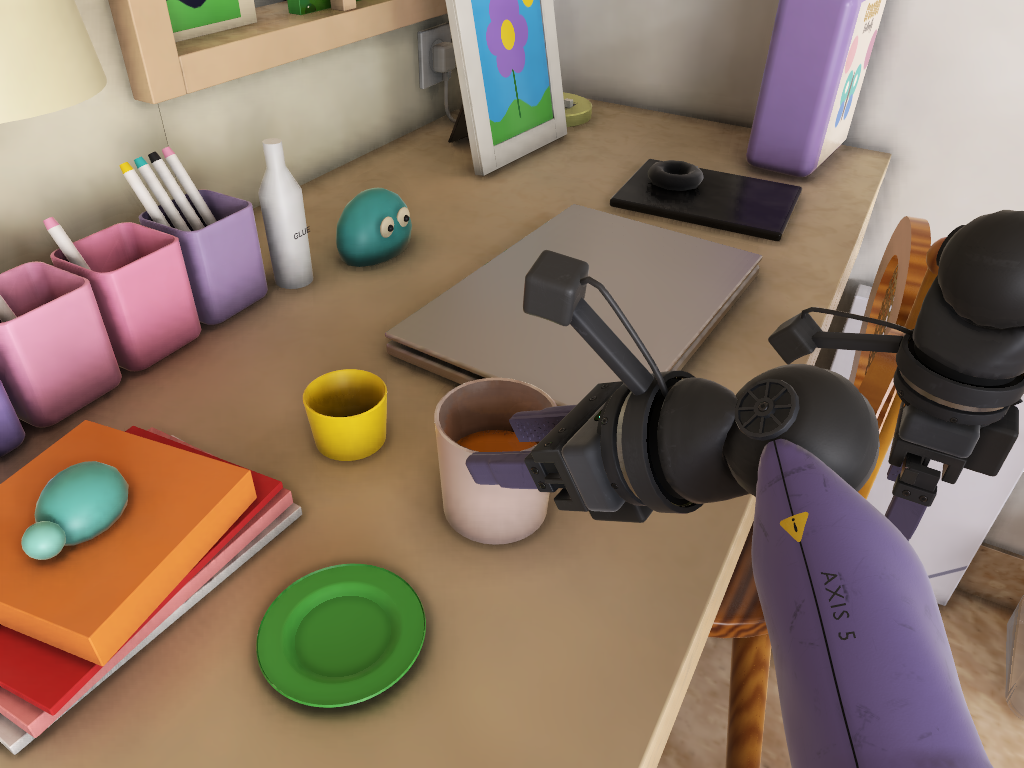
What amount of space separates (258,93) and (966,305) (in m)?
0.807

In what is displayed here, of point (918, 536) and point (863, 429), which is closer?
point (863, 429)

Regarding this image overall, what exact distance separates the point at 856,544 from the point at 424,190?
2.798 feet

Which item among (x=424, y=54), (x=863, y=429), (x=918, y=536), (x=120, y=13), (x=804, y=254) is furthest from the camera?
(x=918, y=536)

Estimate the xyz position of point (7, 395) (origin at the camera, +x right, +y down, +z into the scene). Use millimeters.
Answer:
(-381, 9, 577)

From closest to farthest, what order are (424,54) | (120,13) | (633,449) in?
(633,449), (120,13), (424,54)

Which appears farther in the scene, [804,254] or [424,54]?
[424,54]

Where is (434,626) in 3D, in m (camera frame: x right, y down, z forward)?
(-0.048, 0.151, 0.474)

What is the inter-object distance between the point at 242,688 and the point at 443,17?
3.513ft

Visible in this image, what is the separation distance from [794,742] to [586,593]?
24.3 centimetres

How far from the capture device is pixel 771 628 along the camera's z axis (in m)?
0.279

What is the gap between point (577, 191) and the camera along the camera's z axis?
1036 millimetres

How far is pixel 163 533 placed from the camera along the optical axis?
0.461 m

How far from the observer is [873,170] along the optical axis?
1.130 metres

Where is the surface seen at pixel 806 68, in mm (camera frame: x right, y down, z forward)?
(390, -418, 1009)

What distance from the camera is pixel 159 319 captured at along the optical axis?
2.211 ft

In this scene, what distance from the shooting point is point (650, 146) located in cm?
118.8

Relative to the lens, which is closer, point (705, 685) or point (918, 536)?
point (705, 685)

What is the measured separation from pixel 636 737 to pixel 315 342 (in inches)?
18.14

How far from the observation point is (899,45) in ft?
3.661

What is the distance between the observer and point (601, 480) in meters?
0.371

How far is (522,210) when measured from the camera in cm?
98.1

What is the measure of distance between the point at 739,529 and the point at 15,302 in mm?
604
